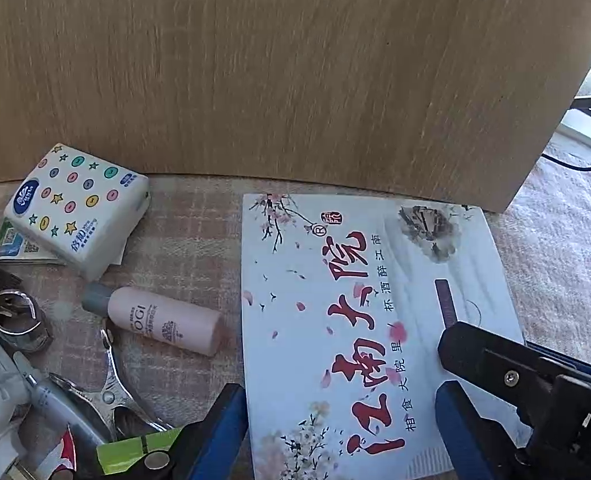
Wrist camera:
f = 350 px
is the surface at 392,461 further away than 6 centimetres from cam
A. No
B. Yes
B
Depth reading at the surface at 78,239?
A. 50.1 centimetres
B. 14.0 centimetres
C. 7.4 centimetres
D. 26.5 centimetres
B
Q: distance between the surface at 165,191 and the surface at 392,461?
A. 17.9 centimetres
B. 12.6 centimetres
A
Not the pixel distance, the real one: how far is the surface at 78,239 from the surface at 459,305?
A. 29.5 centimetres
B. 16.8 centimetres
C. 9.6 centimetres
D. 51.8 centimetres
B
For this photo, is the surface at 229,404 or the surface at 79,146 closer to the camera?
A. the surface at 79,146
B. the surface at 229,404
B
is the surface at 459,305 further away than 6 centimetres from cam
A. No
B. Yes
B
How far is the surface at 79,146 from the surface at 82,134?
0.9 centimetres
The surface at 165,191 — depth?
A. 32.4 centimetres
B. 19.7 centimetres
B
